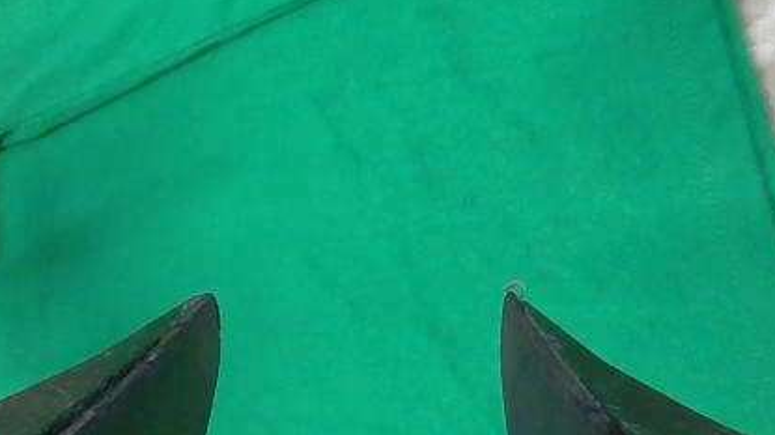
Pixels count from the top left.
How far do the arm's fingertips sit from the green cloth seen at x=365, y=55? Answer in metres. Reply in plain English.
The separation between the fingertips and the green cloth seen at x=365, y=55 measures 0.153 m.
